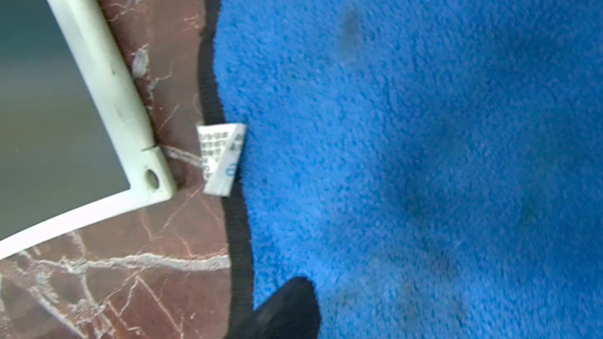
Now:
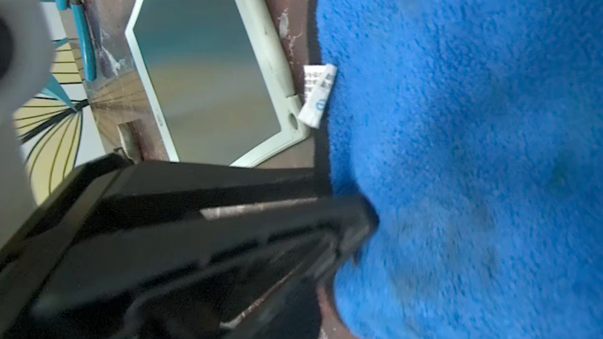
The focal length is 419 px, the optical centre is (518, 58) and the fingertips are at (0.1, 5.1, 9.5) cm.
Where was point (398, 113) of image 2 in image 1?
[344, 169]
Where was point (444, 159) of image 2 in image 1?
[397, 215]
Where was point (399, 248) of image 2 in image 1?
[338, 326]
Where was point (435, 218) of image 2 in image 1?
[385, 280]
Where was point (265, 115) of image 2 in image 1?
[104, 167]
